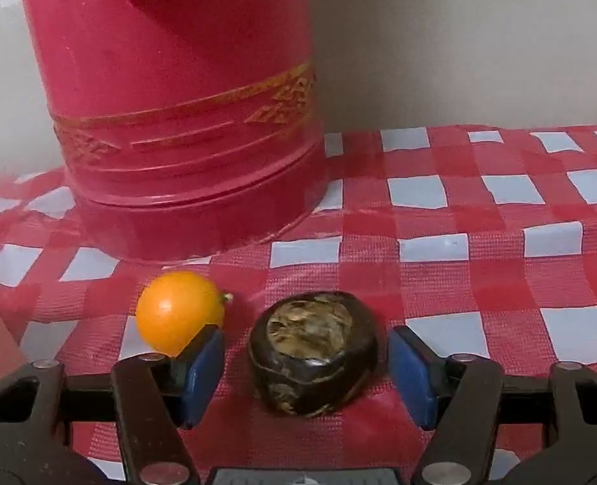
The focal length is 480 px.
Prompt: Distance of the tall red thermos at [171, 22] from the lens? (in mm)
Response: roughly 167 mm

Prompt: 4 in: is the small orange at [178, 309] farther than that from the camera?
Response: yes

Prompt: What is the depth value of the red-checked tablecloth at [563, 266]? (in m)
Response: roughly 0.192 m

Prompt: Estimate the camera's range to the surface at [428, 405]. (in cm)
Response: roughly 9.8 cm

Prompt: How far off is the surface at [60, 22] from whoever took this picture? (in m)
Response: roughly 0.168 m

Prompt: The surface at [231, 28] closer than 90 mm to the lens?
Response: no

